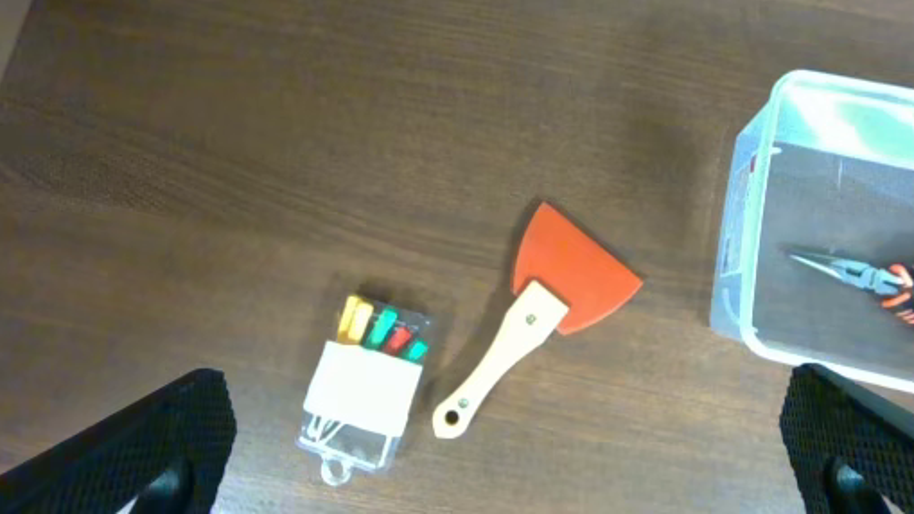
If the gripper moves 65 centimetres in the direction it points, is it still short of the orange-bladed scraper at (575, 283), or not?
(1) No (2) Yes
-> (1)
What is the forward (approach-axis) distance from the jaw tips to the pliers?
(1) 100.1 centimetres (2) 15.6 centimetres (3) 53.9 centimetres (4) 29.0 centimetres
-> (4)
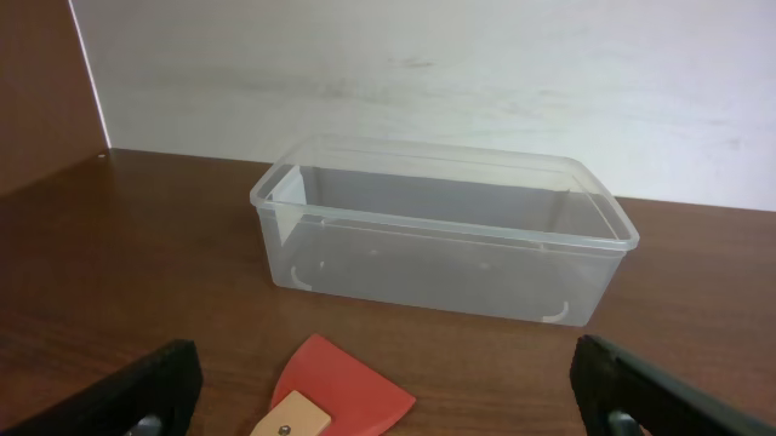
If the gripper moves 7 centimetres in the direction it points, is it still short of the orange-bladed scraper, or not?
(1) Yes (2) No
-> (1)
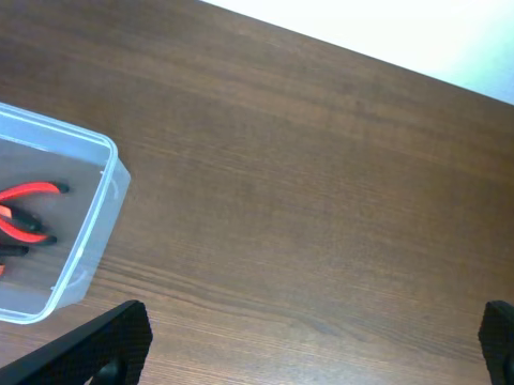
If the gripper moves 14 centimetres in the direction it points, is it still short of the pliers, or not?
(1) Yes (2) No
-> (1)
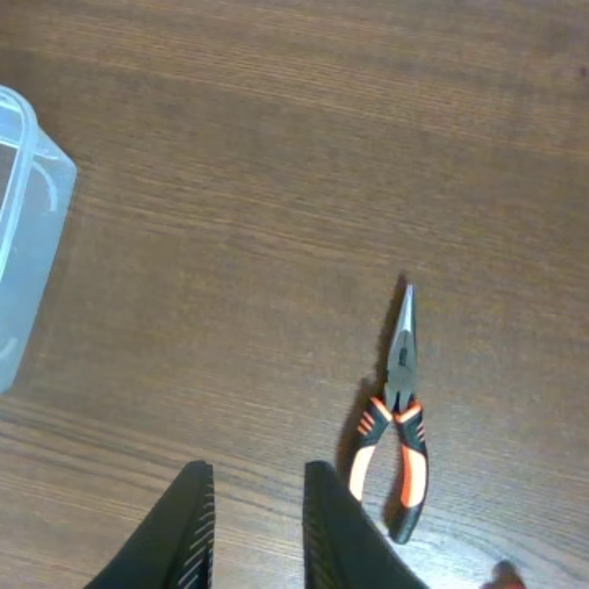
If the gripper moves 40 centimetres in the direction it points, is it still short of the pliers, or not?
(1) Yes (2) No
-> (2)
